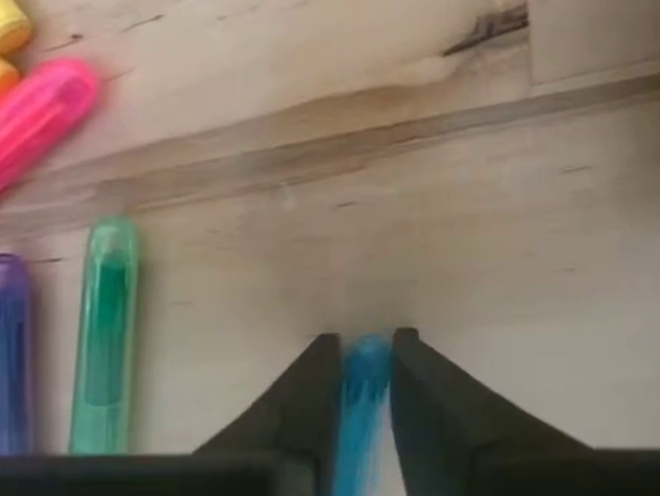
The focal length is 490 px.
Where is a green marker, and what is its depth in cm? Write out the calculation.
Pixel: (105, 342)
Opposite edges: (80, 334), (132, 337)
Size in the image = sqrt((132 - 80)^2 + (337 - 334)^2) = 52 px
Physical size: about 1.1 cm
Distance from the camera = focal length * physical size / size in the image = 490 * 1.1 / 52 = 10.4 cm
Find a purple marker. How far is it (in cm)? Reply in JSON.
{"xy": [2, 411], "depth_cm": 10.9}
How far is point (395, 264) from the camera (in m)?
0.10
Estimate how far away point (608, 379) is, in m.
0.11
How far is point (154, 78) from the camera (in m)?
0.09
